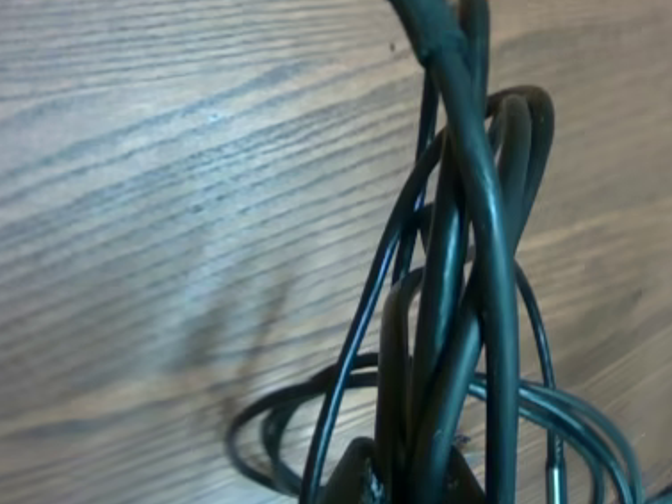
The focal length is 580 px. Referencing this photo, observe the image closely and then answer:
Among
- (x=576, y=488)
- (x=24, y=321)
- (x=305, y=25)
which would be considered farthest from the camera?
(x=576, y=488)

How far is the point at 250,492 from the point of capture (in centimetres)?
26.6

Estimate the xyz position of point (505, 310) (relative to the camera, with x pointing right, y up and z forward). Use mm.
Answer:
(24, -8, 79)

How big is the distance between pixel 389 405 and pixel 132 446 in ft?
0.66

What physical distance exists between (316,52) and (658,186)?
23.7 centimetres

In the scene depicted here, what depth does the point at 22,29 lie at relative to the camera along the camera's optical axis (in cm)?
25.6

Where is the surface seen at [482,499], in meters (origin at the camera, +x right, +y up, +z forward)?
(0.018, -0.031, 0.069)

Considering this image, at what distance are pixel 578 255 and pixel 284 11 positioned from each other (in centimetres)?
21.2

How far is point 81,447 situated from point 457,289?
219 millimetres

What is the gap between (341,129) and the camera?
0.29 m

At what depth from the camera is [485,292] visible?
79 millimetres

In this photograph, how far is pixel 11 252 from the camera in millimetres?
248

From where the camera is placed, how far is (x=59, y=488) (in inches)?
9.67

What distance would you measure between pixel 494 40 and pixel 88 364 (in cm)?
26.6

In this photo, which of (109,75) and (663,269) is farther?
(663,269)

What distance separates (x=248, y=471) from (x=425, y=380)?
20.9 centimetres

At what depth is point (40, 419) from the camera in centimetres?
24.6

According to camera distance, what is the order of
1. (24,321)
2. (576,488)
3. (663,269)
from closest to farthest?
(24,321)
(576,488)
(663,269)

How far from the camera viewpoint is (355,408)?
0.28 metres

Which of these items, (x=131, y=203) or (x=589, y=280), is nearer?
(x=131, y=203)

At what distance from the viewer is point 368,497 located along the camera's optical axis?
0.250 feet

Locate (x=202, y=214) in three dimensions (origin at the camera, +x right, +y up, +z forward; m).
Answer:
(-0.058, 0.017, 0.271)
